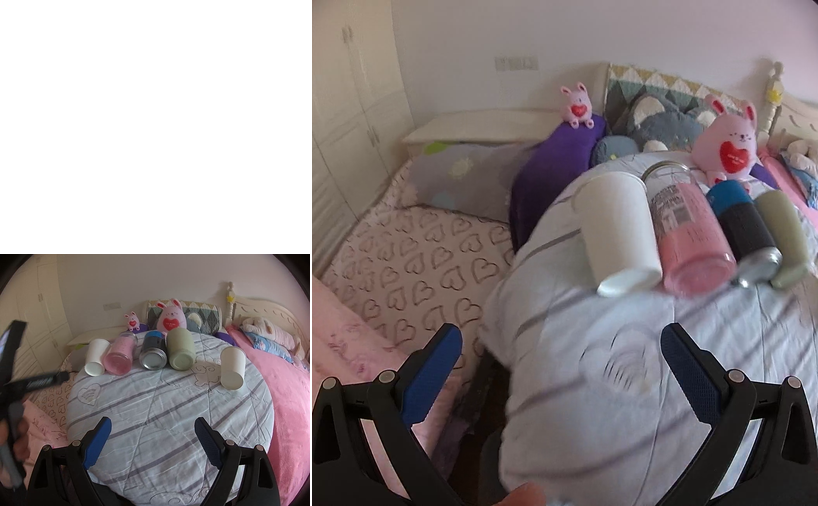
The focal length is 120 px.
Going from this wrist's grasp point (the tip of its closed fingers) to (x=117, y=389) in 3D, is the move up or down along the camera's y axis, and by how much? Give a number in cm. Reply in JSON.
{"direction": "up", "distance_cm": 3.1}

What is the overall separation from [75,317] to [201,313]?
1.696m

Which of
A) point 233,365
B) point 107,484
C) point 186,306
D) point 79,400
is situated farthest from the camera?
point 186,306

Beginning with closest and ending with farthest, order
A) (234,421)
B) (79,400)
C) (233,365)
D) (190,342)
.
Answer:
(234,421)
(233,365)
(79,400)
(190,342)

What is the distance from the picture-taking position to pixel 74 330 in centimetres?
146.5

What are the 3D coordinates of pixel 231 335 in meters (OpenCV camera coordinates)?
(0.687, -0.446, 0.811)

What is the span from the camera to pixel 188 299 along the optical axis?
2.932 feet

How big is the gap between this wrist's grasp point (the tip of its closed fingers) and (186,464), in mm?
81

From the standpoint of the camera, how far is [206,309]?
2.664 ft

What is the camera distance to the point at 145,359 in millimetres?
259

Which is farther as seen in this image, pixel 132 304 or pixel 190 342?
pixel 132 304

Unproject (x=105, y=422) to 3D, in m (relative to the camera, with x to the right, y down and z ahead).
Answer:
(-0.043, 0.033, 0.102)

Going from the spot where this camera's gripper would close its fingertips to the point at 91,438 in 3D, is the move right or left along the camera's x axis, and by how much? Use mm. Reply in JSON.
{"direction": "left", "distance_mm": 47}

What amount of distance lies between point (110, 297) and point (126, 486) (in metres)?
1.549

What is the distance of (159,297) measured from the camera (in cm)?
95.6

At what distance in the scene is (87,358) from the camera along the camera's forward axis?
10.14 inches

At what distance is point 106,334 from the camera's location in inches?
46.46

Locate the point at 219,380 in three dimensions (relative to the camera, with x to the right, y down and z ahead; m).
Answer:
(0.151, -0.014, 0.240)

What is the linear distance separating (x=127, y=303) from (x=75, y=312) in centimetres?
87.8

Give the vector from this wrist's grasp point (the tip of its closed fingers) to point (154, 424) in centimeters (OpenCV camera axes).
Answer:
(0.2, 2.4, 5.4)

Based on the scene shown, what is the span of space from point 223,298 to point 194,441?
4.195 feet

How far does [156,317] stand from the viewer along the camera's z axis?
0.943m

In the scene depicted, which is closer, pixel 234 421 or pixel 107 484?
pixel 107 484

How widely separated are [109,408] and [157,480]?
0.148 metres

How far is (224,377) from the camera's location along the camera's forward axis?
0.688 ft

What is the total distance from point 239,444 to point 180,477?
0.105m

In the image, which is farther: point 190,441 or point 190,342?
point 190,342
